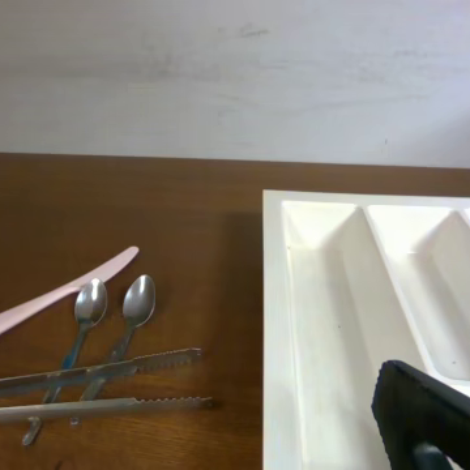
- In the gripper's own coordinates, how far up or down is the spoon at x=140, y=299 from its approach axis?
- The gripper should go 5.1 inches down.
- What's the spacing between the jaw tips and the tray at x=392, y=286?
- Approximately 10.2 inches.
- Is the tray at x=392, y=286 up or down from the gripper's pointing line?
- It's down in the gripper's frame.
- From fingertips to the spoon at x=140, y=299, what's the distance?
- My estimate: 10.2 inches.
